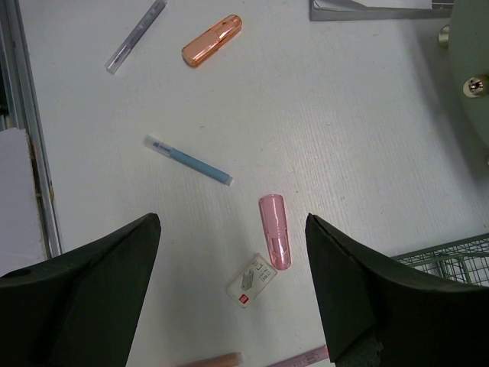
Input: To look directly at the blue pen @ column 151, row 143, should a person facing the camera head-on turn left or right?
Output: right
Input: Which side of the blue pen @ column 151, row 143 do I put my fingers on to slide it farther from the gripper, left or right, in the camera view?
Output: right
